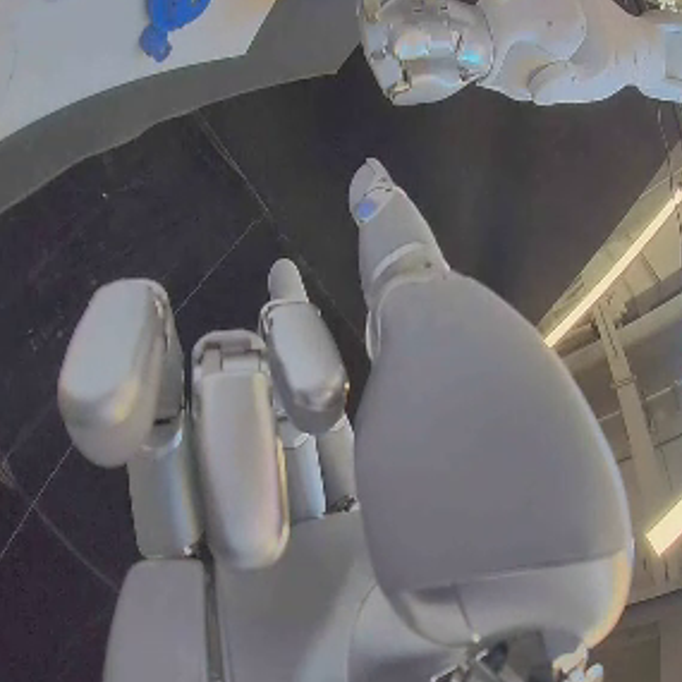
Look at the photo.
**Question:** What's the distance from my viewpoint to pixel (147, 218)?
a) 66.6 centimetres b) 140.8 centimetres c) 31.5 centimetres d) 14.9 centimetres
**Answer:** a)

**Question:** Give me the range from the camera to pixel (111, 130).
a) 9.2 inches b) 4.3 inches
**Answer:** a)

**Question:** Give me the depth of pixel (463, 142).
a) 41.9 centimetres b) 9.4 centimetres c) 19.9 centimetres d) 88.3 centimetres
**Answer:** d)

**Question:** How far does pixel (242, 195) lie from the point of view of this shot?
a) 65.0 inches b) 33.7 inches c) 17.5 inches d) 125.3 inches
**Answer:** b)

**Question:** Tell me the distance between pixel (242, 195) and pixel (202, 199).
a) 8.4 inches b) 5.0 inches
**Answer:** b)

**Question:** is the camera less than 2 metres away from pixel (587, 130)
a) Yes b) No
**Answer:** a)

